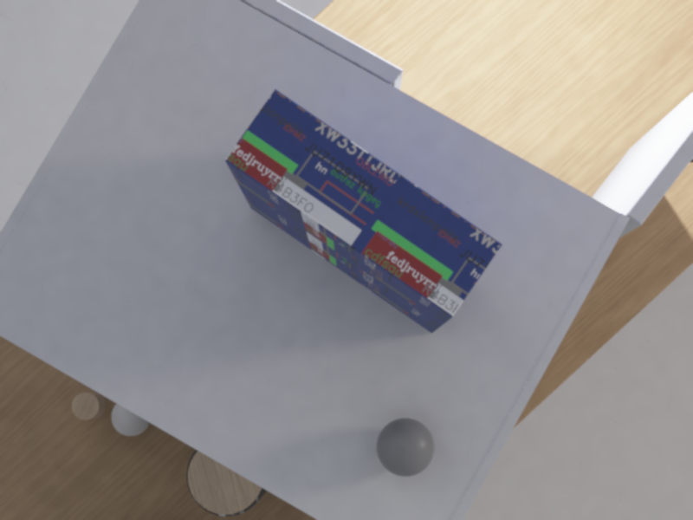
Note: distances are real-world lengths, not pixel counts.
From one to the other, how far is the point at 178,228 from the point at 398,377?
20.2 cm

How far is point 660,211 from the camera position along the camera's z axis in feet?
5.469

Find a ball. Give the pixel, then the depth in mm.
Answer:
[405, 447], 1004 mm

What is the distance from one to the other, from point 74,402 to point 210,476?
202mm

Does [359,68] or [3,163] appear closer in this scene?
[359,68]

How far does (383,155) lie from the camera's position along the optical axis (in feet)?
3.504

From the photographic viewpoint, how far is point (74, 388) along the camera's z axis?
165.0cm

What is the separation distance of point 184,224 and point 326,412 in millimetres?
179

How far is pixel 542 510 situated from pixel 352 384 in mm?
1571

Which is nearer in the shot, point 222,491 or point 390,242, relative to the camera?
point 390,242

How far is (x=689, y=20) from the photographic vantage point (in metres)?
1.689

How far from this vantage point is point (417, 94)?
1682 mm

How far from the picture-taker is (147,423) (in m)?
1.617

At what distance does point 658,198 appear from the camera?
1.064 metres

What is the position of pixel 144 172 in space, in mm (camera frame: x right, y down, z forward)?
(-155, -67, 1068)

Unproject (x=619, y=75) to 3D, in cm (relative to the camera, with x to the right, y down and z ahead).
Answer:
(33.0, -22.2, 168.3)

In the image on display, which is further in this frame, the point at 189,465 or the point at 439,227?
the point at 189,465

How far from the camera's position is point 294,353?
1.054 m
